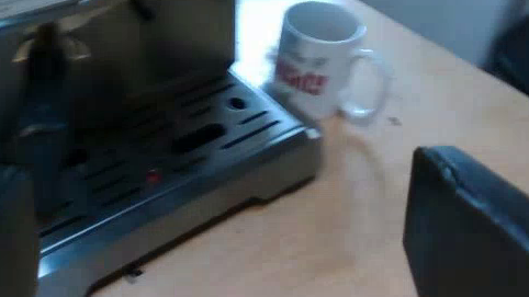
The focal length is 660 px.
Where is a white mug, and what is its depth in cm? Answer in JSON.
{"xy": [335, 29], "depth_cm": 67.5}
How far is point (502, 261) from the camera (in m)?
0.088
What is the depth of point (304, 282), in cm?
50.2
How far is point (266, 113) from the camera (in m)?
0.574
